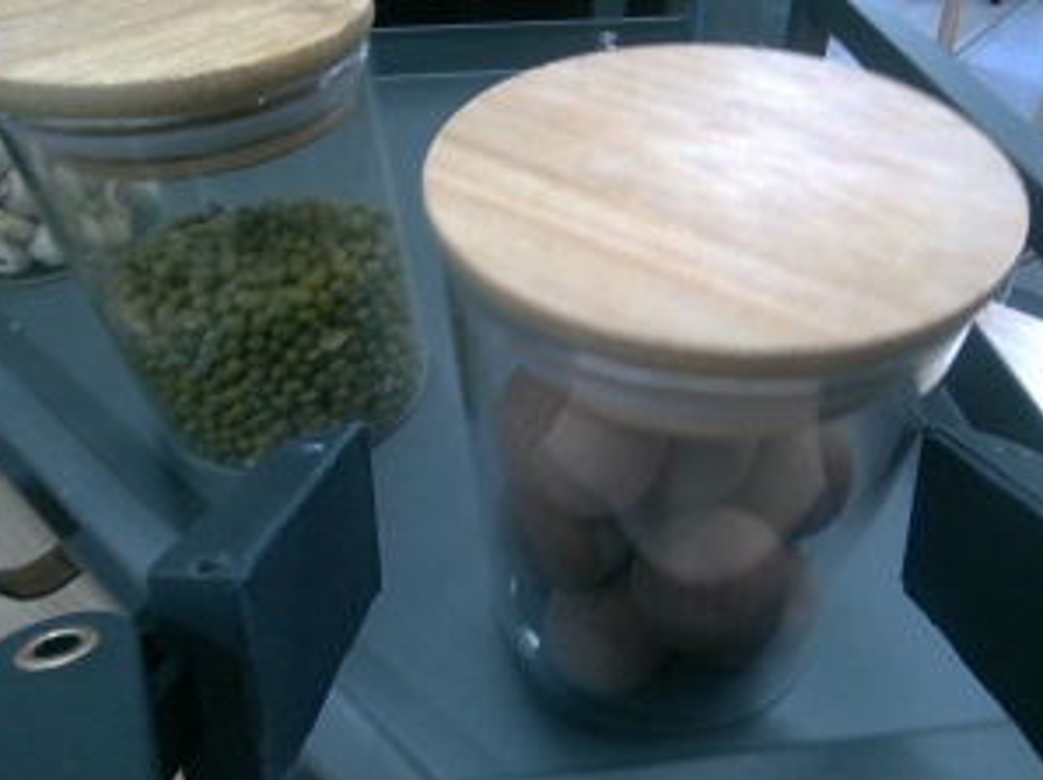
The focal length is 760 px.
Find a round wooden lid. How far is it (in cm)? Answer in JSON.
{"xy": [726, 211], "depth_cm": 8.1}
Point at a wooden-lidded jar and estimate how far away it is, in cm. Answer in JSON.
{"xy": [187, 117], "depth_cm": 11.1}
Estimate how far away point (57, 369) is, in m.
0.192
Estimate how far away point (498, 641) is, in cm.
14.3
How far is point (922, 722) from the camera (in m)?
0.133
